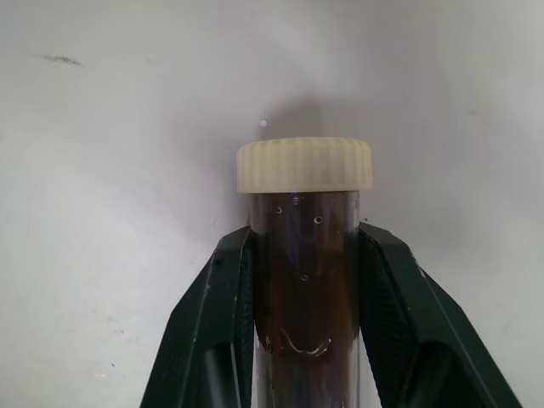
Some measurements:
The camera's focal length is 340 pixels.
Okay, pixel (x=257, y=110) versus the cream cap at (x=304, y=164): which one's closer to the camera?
the cream cap at (x=304, y=164)

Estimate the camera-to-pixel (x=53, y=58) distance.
0.096m

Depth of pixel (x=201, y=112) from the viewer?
0.099m

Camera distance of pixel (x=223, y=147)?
0.101m

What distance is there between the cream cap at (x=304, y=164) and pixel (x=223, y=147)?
0.034m

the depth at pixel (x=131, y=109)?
0.099m

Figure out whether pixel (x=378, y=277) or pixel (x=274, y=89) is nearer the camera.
pixel (x=378, y=277)

